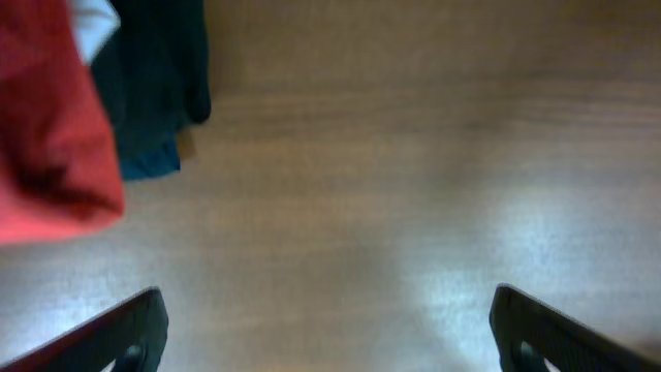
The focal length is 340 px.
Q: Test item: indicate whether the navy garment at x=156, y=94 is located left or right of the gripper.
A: left
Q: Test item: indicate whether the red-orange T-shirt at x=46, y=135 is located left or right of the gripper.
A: left
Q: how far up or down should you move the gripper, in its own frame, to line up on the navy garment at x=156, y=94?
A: 3.2 centimetres up
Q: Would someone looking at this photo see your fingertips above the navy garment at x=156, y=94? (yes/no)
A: no
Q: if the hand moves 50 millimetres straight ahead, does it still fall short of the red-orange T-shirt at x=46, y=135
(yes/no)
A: yes
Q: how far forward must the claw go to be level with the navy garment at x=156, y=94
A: around 14.2 centimetres
